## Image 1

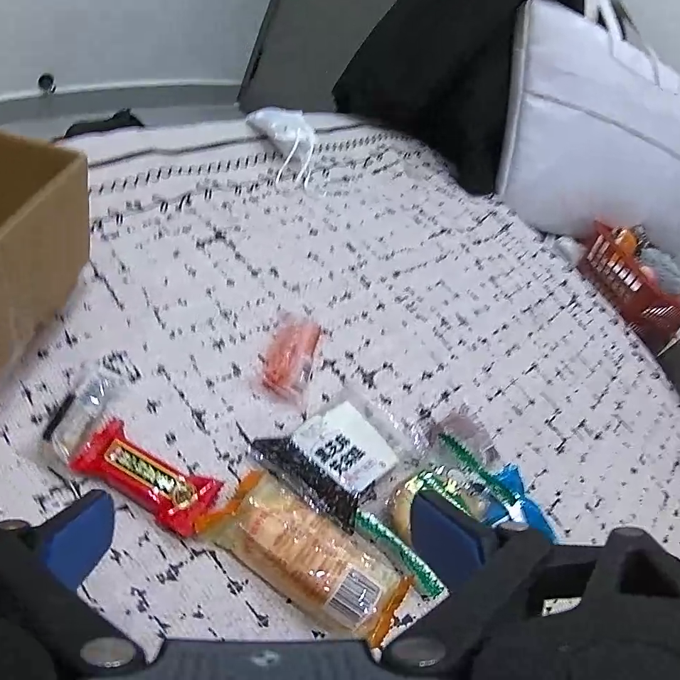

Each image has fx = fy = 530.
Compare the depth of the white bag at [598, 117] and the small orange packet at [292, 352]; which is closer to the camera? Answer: The small orange packet sits closer.
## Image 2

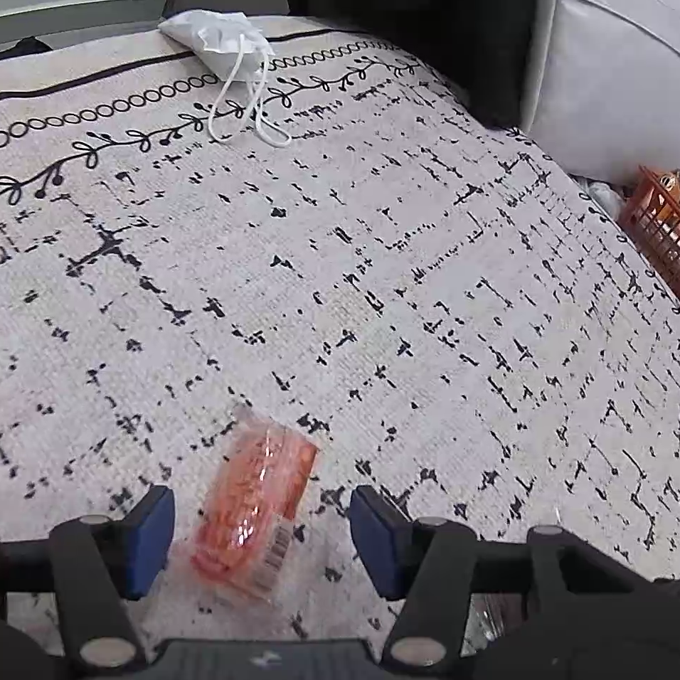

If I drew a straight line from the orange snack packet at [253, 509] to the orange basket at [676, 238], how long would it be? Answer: Looks like 445 mm.
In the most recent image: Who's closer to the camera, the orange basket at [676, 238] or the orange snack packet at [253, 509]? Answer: Should be the orange snack packet.
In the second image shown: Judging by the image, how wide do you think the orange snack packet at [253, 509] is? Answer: About 29 mm, judging by the image.
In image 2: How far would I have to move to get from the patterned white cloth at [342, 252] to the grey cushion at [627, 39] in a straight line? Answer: Close to 372 mm.
